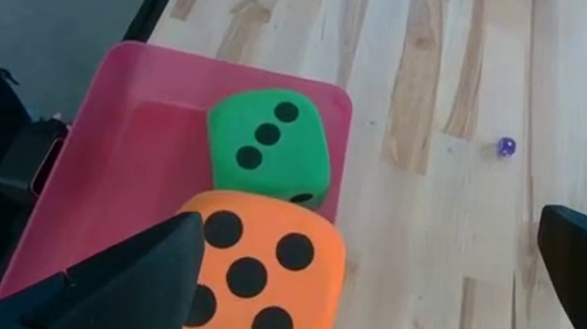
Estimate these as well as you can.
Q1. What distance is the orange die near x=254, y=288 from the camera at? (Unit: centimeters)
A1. Approximately 19.8 cm

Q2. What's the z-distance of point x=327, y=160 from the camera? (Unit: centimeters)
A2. Approximately 32.0 cm

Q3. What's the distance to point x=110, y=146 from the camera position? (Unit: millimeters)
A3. Approximately 383 mm

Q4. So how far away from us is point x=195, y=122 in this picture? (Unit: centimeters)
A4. Approximately 40.5 cm

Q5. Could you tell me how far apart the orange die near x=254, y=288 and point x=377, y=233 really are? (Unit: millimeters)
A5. Approximately 202 mm

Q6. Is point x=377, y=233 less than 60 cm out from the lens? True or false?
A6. True

